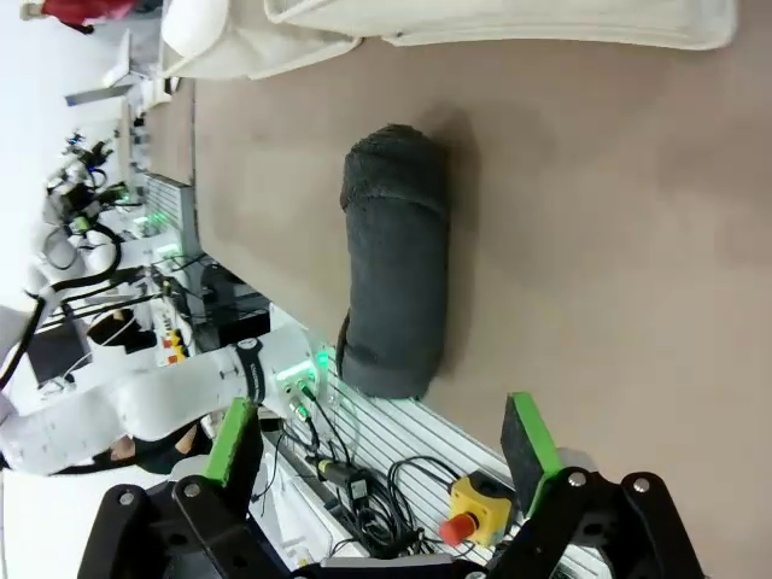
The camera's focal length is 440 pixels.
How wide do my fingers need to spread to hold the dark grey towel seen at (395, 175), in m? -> 0.069 m
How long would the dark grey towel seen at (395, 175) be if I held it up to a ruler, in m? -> 0.203 m
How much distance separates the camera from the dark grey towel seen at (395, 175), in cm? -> 27.9 cm
